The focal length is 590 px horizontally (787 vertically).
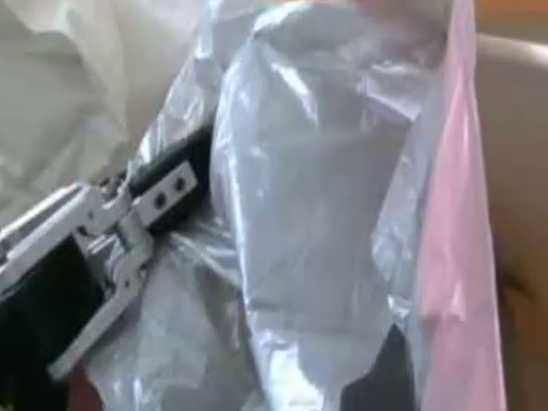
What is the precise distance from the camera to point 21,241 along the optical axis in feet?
0.844

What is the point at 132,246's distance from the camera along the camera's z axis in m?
0.268

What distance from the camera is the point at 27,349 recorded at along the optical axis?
25.8 centimetres

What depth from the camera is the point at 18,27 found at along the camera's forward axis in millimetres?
486

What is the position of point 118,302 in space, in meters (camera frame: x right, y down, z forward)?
(-0.065, 0.032, 0.264)

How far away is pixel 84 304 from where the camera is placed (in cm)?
26.2

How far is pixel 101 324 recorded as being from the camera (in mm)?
263

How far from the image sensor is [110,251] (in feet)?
0.872

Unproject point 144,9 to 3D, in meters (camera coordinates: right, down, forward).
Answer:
(-0.123, -0.144, 0.621)

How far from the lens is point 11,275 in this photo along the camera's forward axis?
0.829 ft

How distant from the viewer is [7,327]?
0.254 meters

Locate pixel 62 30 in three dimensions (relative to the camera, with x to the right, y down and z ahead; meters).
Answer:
(-0.158, -0.099, 0.492)
